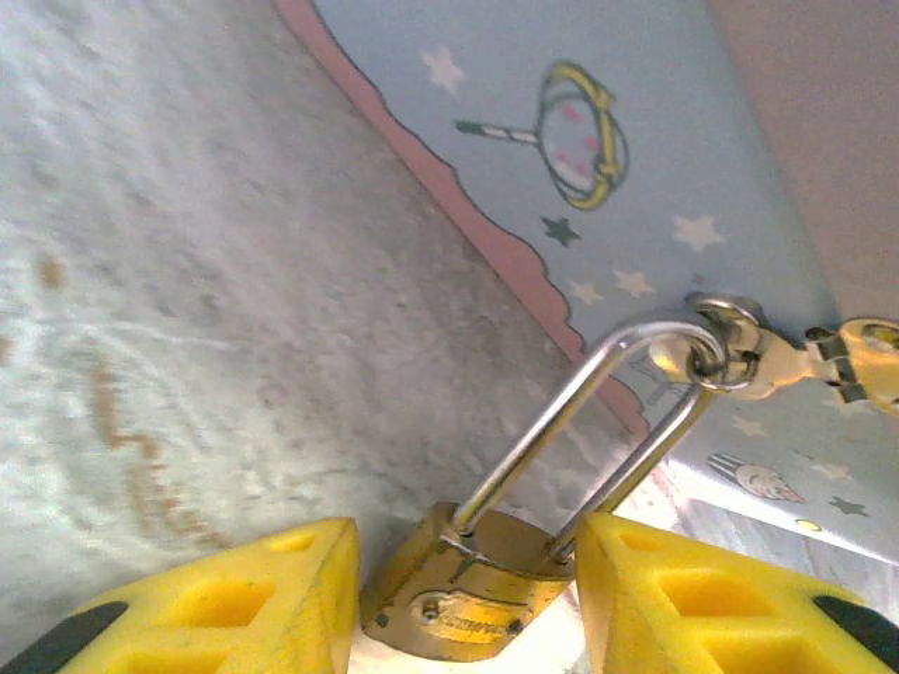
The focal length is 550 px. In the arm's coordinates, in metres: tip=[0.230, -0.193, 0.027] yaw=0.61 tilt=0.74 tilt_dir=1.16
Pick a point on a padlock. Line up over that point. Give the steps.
Padlock: pixel (465, 612)
Where the gripper would land: (464, 545)
Offset right in the picture ≈ -0.003 m
Offset up in the picture ≈ -0.009 m
Picture right, in the arm's axes = (cos(yaw), sin(yaw)) = (cos(0.61), sin(0.61)) = (0.820, 0.573)
Picture up, in the arm's axes = (-sin(yaw), cos(yaw)) = (-0.573, 0.820)
Move = offset right × picture right + offset up × picture up = -0.003 × (0.820, 0.573) + (-0.009) × (-0.573, 0.820) = (0.003, -0.009) m
Target = tip + move = (0.230, -0.193) + (0.003, -0.009) = (0.233, -0.202) m
Distance to move = √(0.003² + (-0.009)²) = 0.009 m
Already lined up (within 0.02 m)? 0.009 < 0.02, so yes
